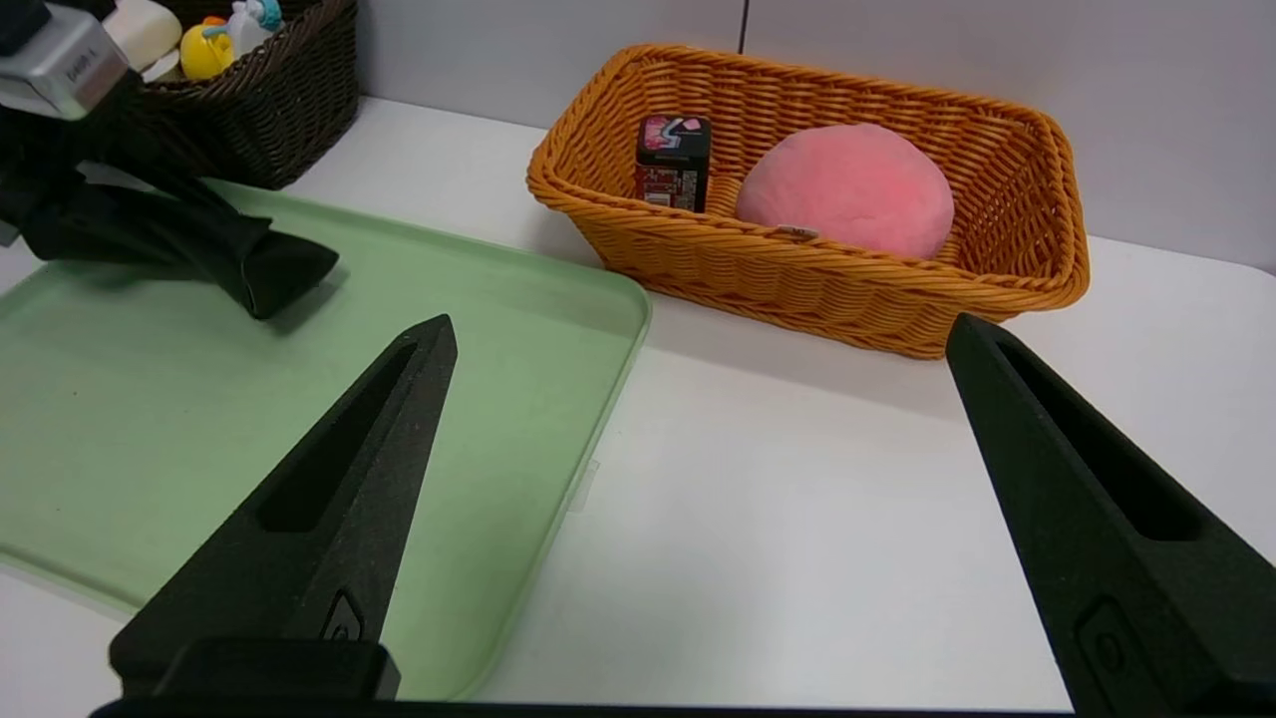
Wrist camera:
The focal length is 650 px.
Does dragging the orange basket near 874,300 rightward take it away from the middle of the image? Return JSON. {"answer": "yes"}
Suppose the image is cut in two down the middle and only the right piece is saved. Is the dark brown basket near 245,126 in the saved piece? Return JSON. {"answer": "no"}
